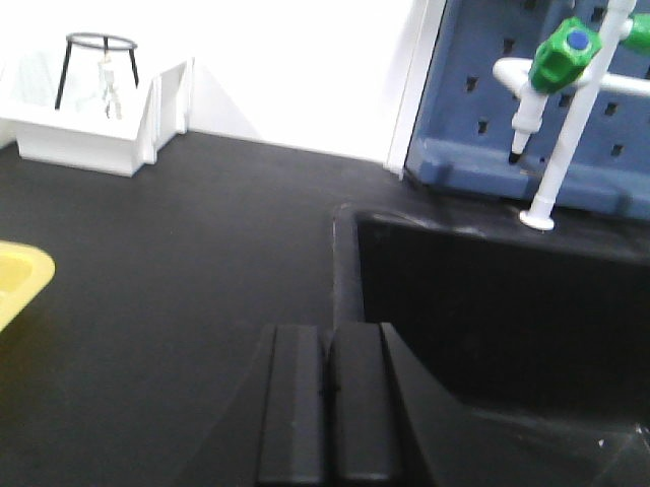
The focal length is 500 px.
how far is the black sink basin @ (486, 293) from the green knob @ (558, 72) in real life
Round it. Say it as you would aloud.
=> thirteen inches
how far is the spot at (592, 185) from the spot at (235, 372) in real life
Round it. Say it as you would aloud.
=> twenty-three inches
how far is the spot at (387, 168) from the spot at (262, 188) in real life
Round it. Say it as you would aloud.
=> nine inches
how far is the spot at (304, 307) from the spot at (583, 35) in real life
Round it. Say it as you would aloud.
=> twelve inches
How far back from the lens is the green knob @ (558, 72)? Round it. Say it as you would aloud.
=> sixteen inches
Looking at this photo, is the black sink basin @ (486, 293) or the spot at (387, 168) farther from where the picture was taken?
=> the spot at (387, 168)
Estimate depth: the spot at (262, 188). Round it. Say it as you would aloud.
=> twenty-five inches
